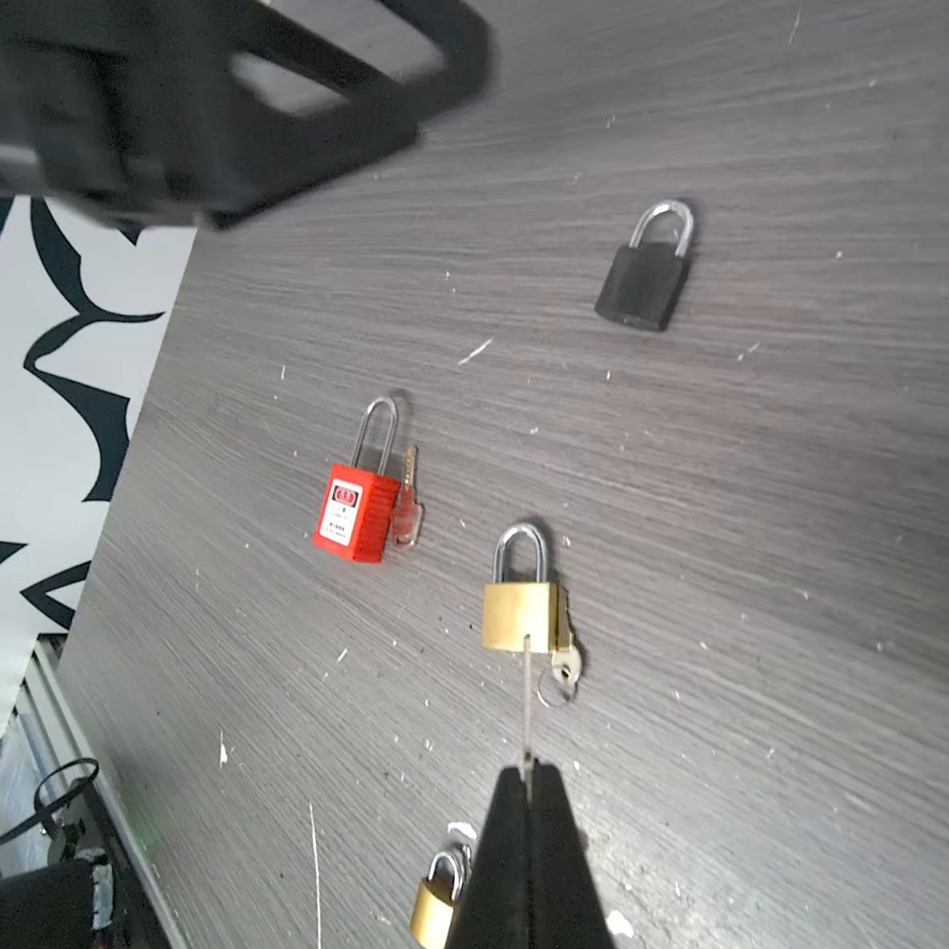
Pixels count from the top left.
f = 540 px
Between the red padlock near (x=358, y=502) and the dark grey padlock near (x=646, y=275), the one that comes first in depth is the dark grey padlock.
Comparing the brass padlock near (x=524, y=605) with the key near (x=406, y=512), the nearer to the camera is the brass padlock.
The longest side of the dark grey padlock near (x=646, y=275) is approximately 58 millimeters.
